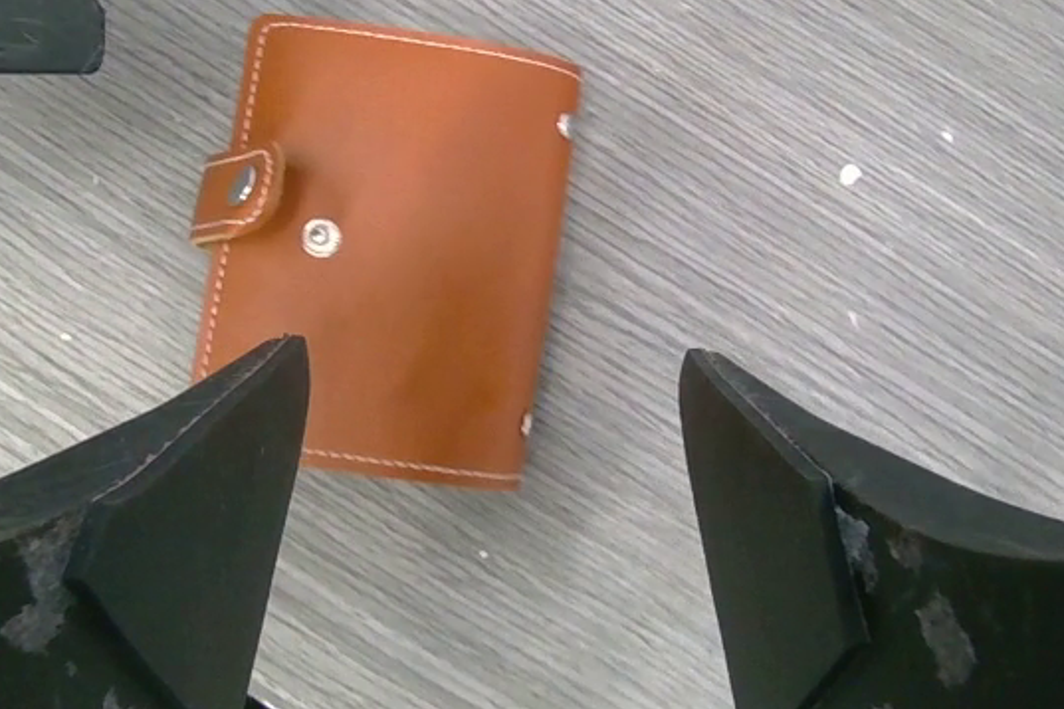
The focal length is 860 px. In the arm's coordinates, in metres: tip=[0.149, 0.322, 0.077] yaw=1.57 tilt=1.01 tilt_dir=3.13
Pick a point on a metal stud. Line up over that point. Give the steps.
Metal stud: pixel (318, 240)
Where the gripper would land: (485, 372)
Gap right in the picture ≈ -0.039 m
Gap up in the picture ≈ 0.030 m
Picture right, in the arm's axes = (cos(yaw), sin(yaw)) = (cos(1.57), sin(1.57)) = (0.001, 1.000)
Picture up, in the arm's axes = (-sin(yaw), cos(yaw)) = (-1.000, 0.001)
Move = gap right · picture right + gap up · picture up = -0.039 · (0.001, 1.000) + 0.030 · (-1.000, 0.001) = (-0.030, -0.039) m
Goal = tip + move = (0.149, 0.322) + (-0.030, -0.039) = (0.119, 0.283) m
Distance to move = √((-0.030)² + (-0.039)²) = 0.049 m
Lined up before the move (within 0.02 m)? 0.049 ≥ 0.02, so no
